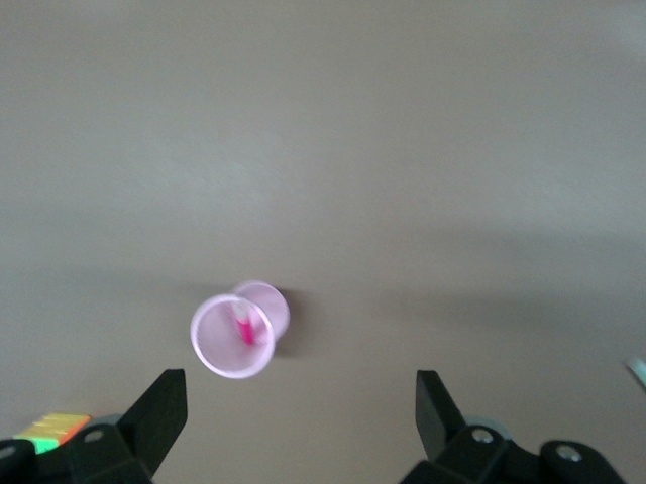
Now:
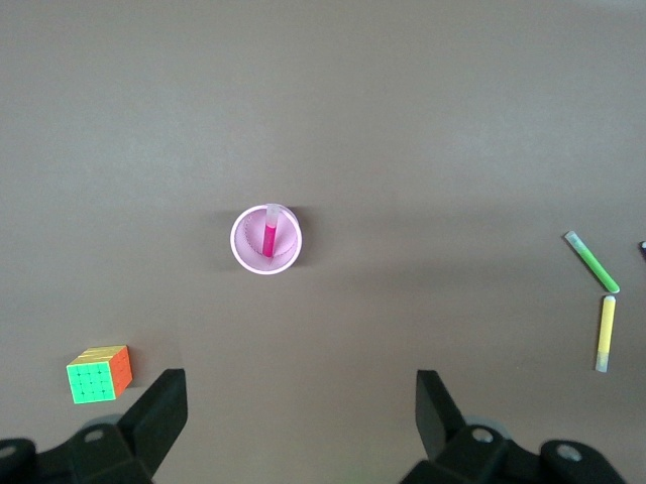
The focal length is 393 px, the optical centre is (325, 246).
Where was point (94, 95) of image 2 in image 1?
[84, 146]
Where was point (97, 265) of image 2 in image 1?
[68, 326]
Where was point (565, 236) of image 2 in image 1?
[634, 365]
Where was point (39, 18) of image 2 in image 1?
[41, 66]
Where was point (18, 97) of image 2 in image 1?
[12, 144]
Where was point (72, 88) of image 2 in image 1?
[63, 137]
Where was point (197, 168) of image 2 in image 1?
[181, 234]
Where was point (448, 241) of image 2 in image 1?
[471, 351]
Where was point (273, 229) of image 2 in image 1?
[245, 324]
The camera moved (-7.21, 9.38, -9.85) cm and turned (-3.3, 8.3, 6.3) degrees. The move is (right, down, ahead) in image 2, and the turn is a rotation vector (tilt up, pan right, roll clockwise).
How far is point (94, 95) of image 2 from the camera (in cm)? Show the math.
Same point in image 1: (84, 146)
Lens distortion: small
Corrected for the turn = (84, 146) rotated by (3.3, -8.3, -6.3) degrees = (-20, 143)
Disparity in x = -20 - 94 = -114 px
Pixels from centre = -20 - 325 = -345 px
Depth = (focal length * move right - pixels from centre * move ahead) / disparity = (393 * (-7.21) - (-345) * (-9.85)) / (-114) = (-2833.53 - 3398.25) / (-114) = -6231.78 / (-114) = 54.7 cm
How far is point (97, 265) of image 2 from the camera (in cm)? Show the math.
Same point in image 1: (68, 326)
Lens distortion: small
Corrected for the turn = (68, 326) rotated by (3.3, -8.3, -6.3) degrees = (-7, 344)
Disparity in x = -7 - 97 = -104 px
Pixels from centre = -7 - 325 = -332 px
Depth = (focal length * move right - pixels from centre * move ahead) / disparity = (393 * (-7.21) - (-332) * (-9.85)) / (-104) = (-2833.53 - 3270.2) / (-104) = -6103.73 / (-104) = 58.7 cm
